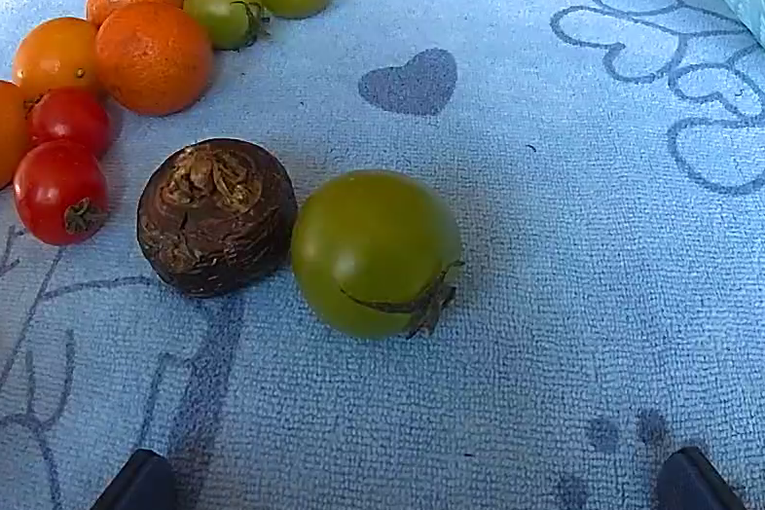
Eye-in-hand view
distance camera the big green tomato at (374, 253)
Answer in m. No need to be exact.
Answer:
Roughly 0.11 m from the viewpoint.
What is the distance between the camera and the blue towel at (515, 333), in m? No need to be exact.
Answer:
About 0.13 m from the camera.
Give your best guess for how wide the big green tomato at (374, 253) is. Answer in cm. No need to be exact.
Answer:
About 3 cm, judging by the image.
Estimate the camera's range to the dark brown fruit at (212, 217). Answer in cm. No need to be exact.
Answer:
Approximately 13 cm.
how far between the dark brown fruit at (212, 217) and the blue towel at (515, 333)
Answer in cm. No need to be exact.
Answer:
They're about 7 cm apart.
